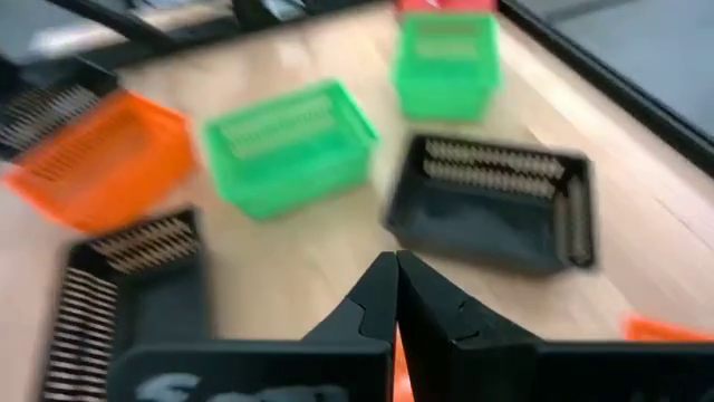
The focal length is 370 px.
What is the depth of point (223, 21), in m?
0.560
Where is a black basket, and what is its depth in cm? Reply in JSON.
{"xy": [492, 206], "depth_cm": 33.5}
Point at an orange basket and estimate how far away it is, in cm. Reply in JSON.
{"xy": [100, 172], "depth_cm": 40.8}
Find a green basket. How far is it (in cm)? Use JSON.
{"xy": [288, 145], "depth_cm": 40.1}
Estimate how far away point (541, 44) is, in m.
0.473
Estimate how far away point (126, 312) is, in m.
0.306
